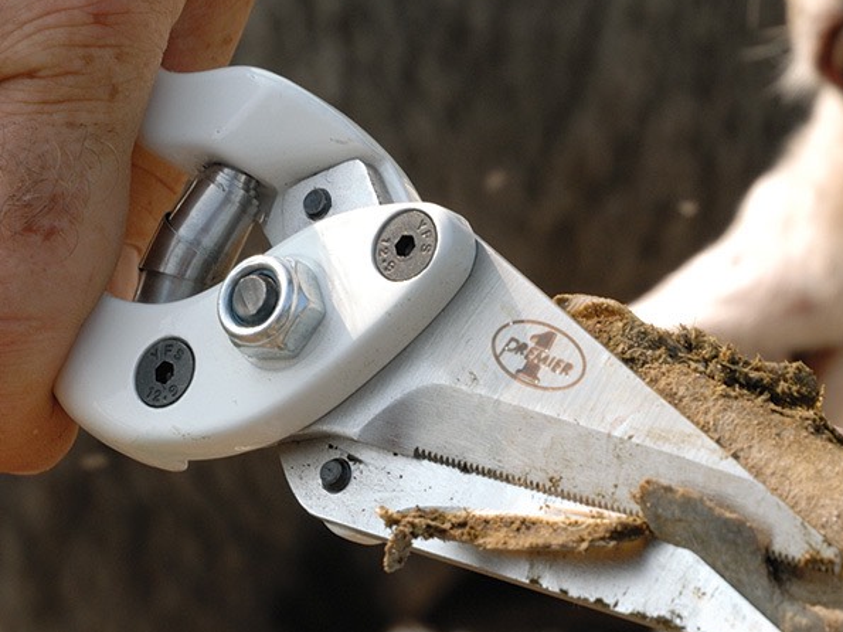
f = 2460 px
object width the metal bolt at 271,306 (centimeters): 1.3
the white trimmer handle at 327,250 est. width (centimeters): 5.2
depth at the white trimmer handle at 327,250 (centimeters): 32.4
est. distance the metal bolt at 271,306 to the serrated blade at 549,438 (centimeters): 4.1
